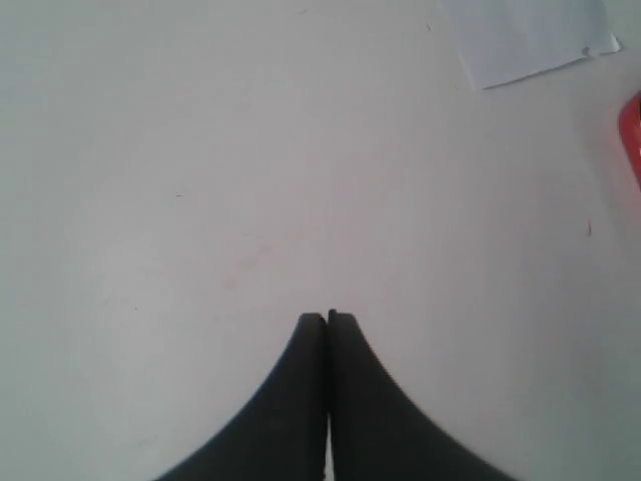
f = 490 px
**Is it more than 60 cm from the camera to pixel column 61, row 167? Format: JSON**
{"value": false}

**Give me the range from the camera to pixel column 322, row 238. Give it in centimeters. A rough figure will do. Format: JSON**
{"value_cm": 31}

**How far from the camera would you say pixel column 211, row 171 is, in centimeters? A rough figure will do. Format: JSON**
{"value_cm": 32}

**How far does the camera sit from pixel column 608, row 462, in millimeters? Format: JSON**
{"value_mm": 290}

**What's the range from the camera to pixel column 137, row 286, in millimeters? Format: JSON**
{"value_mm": 306}

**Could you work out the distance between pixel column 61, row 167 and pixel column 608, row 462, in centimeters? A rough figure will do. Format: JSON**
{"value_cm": 38}

